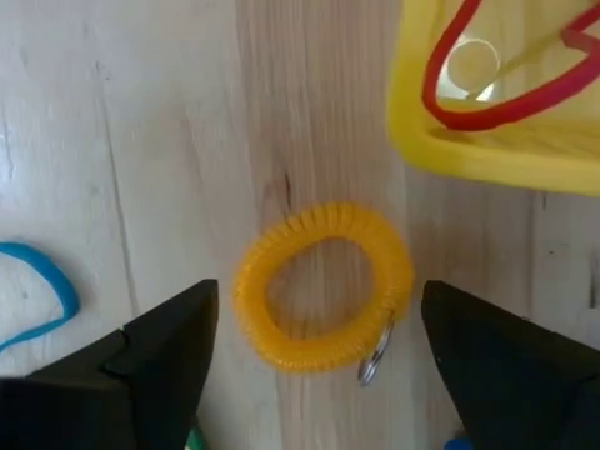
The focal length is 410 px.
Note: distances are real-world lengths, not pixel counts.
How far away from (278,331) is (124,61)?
0.10 meters

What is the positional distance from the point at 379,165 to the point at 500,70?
0.04 metres

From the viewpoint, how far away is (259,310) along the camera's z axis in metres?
0.13

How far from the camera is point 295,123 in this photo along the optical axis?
11.8cm

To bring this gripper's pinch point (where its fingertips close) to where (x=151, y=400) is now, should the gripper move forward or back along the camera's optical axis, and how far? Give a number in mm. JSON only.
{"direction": "back", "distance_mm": 44}

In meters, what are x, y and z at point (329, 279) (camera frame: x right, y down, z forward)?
(0.009, 0.017, 0.126)

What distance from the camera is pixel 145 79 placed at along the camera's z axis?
121mm

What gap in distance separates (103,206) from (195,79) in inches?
2.01

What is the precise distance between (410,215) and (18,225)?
0.425 feet

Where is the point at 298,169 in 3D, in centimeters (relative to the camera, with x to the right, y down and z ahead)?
(-0.1, -1.6, 12.1)

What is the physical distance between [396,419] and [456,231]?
2.51 inches

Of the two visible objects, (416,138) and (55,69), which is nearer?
(416,138)

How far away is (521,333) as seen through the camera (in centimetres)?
7.5

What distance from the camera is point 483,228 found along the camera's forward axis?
0.12 m

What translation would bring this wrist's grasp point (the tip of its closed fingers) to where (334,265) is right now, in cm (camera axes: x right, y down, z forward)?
(0.5, -0.6, 1.5)

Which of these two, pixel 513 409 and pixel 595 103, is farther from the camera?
pixel 595 103

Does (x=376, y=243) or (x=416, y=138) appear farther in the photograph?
(x=376, y=243)

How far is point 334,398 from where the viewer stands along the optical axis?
0.437 ft

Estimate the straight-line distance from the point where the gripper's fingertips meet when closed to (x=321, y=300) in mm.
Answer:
19

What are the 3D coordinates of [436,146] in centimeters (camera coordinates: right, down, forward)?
(2.0, -1.1, 6.0)

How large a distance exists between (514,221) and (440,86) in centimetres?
4.3

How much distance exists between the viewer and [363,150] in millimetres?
118

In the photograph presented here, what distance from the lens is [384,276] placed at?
0.12 meters

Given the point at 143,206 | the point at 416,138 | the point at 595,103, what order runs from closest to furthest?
1. the point at 416,138
2. the point at 595,103
3. the point at 143,206

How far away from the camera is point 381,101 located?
11.5 cm

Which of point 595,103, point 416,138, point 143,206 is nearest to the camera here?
point 416,138

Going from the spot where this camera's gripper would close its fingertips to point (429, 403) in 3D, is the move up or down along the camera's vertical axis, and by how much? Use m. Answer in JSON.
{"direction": "down", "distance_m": 0.038}
